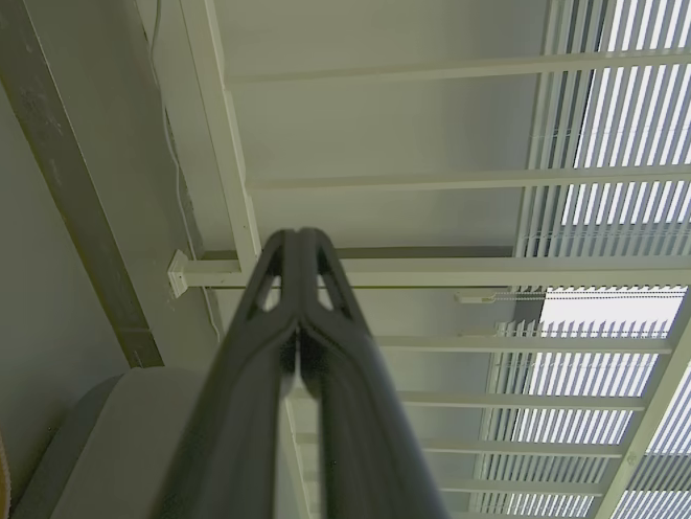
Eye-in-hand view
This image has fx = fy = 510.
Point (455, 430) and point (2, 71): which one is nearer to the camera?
That's point (2, 71).
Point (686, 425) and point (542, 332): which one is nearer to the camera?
That's point (542, 332).
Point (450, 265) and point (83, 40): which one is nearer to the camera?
That's point (83, 40).
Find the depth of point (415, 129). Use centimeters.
It's roughly 106.0 centimetres from the lens.
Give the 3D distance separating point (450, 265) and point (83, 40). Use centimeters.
Looks like 72.7 centimetres.
